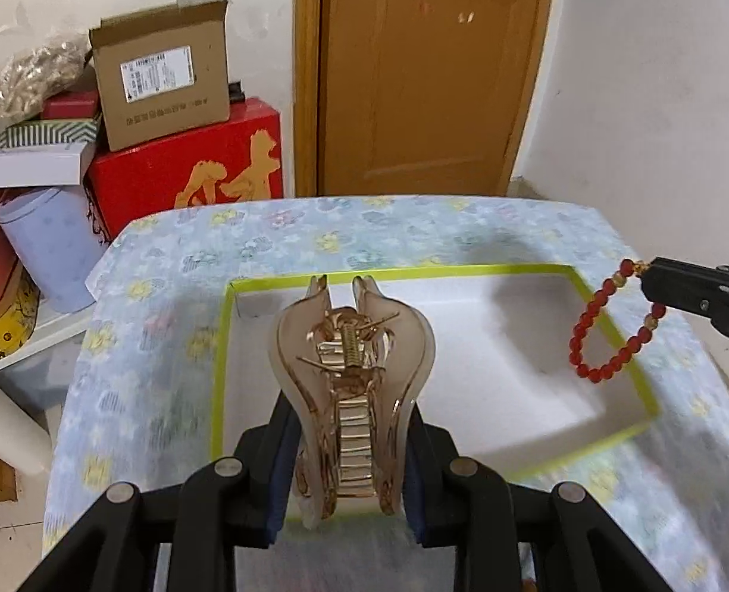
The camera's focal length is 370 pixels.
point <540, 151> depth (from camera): 1.31 meters
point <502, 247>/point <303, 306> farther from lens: point <502, 247>
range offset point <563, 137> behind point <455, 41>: 0.33 meters
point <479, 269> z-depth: 0.27 meters
